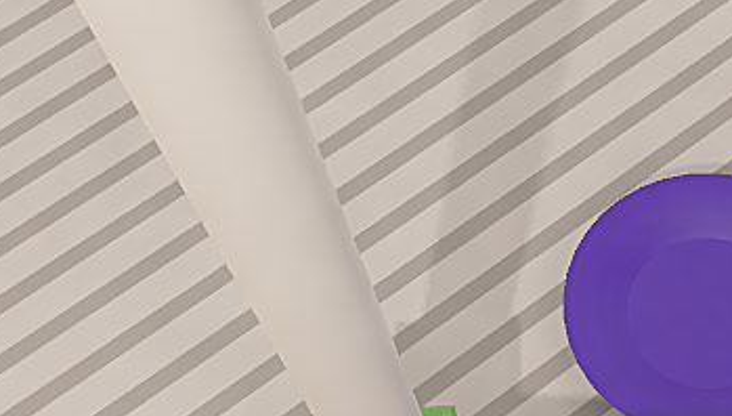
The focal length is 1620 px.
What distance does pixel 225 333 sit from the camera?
3.197 feet

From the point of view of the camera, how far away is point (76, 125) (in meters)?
1.058

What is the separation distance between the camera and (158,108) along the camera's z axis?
43.8 cm

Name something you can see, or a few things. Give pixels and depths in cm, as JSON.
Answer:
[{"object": "plate", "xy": [709, 307], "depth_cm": 92.8}]

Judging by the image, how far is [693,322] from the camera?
0.926 m

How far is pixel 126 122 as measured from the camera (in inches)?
41.47
